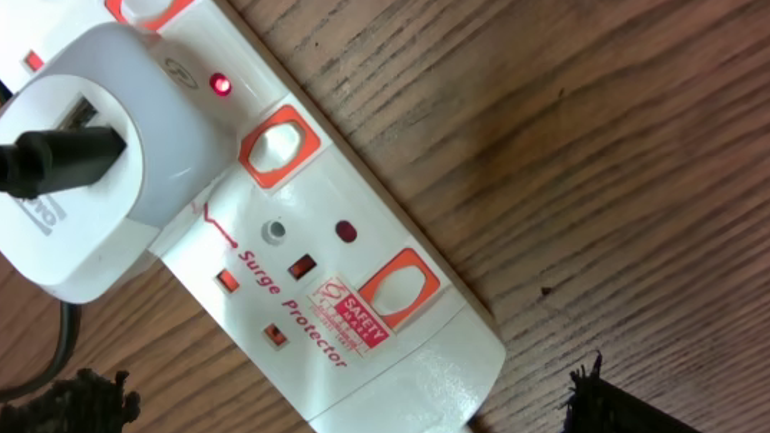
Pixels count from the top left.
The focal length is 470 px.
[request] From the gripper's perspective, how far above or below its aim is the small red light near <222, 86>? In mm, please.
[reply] up: 53
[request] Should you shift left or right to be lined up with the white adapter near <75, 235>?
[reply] left
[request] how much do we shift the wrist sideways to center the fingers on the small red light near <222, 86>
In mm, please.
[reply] left: 35
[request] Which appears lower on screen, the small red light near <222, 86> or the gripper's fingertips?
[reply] the gripper's fingertips
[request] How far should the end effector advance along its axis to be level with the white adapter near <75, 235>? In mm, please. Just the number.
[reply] 27
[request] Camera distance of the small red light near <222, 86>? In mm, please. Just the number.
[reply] 131
